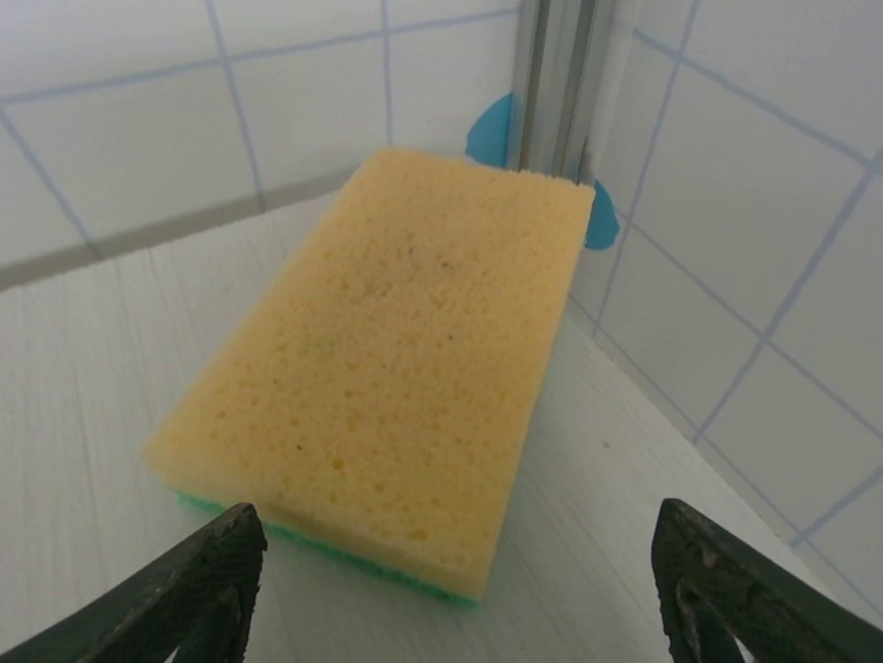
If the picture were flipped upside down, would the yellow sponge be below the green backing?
Yes.
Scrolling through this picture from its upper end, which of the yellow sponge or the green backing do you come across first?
The yellow sponge.
